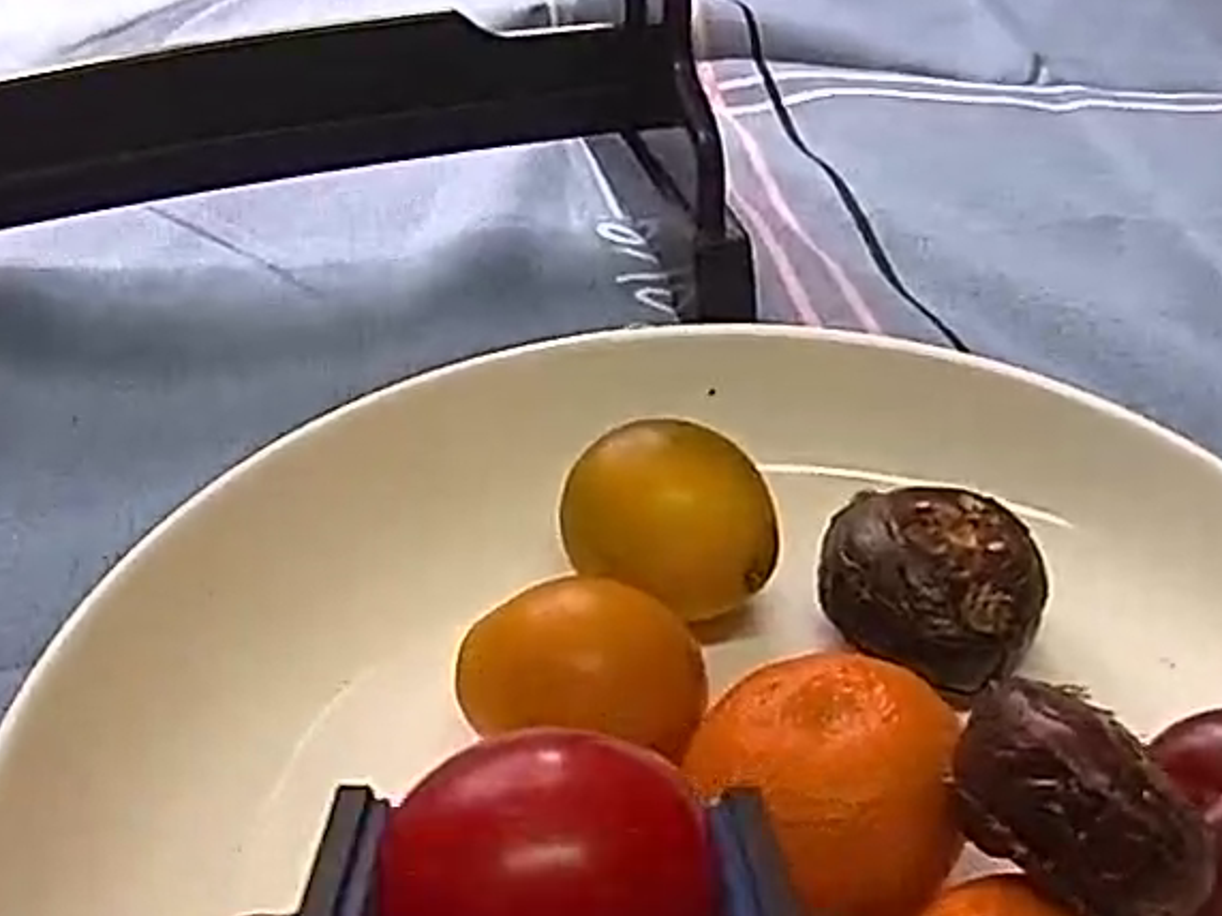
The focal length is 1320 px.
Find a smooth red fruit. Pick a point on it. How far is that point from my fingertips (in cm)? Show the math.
Where the fingertips would meet: pixel (540, 848), depth ≈ 13.1 cm
Smooth red fruit: pixel (546, 876), depth ≈ 10.3 cm
Forward = object depth − fingertip depth = 10.3 − 13.1 = -2.8 cm
Right of the fingertips ≈ 0.1 cm
Down from the fingertips ≈ -0.5 cm
Total distance = √(forward² + right² + down²) = √((-2.8)² + 0.1² + (-0.5)²) = 2.8 cm
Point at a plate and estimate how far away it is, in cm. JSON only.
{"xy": [50, 812], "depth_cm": 19.6}
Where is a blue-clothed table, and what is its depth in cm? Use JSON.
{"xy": [1163, 127], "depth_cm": 43.3}
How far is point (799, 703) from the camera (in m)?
0.193
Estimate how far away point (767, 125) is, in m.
0.426
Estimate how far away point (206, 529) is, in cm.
23.7
